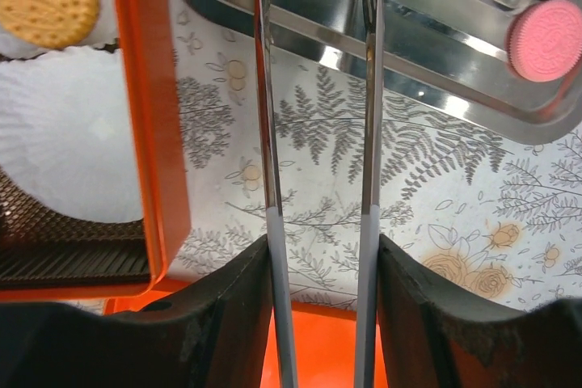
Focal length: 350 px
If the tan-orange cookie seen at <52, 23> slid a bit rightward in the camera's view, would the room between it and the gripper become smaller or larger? smaller
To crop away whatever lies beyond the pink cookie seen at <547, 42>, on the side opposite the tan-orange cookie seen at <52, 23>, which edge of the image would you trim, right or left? right
